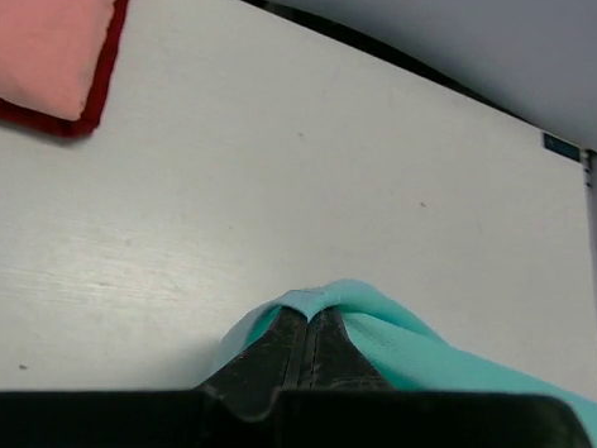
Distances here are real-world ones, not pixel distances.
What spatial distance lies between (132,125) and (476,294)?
0.518 m

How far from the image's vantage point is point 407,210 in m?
0.705

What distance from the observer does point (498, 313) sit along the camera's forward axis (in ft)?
2.387

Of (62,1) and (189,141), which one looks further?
(189,141)

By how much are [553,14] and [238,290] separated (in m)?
0.559

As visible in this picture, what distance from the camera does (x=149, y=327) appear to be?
20.44 inches

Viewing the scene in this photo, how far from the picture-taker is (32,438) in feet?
0.110

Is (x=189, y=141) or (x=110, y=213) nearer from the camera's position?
(x=110, y=213)

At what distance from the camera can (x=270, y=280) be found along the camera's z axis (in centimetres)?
58.9

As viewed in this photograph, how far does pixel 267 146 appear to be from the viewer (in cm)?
63.8

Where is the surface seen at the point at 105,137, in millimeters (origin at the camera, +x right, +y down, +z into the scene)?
(-208, -93, 557)

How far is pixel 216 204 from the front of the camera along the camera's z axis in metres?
0.588

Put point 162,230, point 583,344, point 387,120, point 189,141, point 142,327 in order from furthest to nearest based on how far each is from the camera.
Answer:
point 583,344
point 387,120
point 189,141
point 162,230
point 142,327

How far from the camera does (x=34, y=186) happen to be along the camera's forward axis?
20.21 inches

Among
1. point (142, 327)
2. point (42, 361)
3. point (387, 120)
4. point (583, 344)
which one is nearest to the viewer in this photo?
point (42, 361)

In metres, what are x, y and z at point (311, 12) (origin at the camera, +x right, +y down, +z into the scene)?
(0.020, -0.304, 0.731)

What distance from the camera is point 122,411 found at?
0.034 m

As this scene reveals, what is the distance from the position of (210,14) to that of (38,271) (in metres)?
0.381

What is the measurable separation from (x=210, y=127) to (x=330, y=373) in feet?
1.823

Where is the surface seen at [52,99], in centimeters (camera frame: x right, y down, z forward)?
(-22.7, -11.5, 47.9)

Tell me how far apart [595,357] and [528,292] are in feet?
0.597

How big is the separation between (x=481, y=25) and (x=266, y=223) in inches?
16.69

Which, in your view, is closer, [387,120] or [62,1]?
[62,1]
